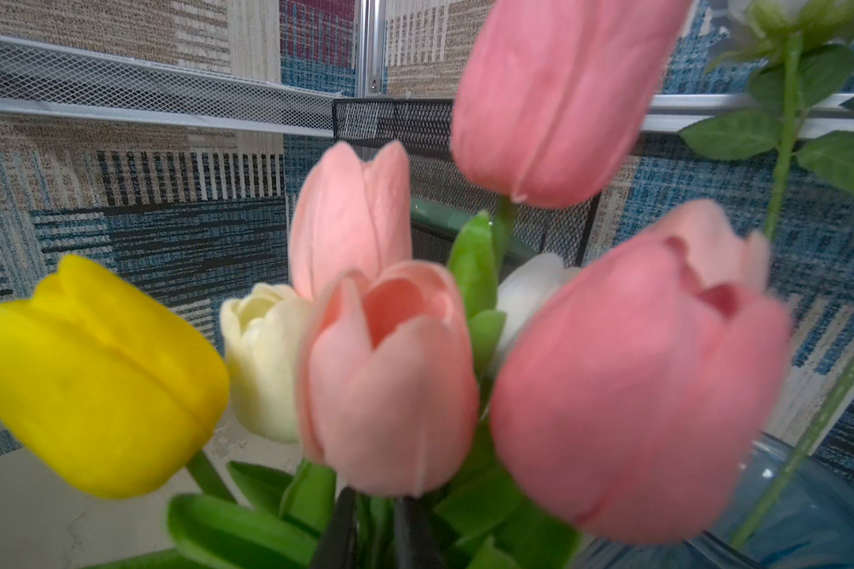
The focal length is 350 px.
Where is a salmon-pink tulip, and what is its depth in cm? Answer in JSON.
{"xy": [568, 61], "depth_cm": 5.6}
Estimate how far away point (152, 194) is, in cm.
47.4
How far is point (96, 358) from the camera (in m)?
0.062
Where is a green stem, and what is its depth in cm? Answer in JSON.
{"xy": [780, 170], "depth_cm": 19.5}
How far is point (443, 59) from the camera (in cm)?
51.7
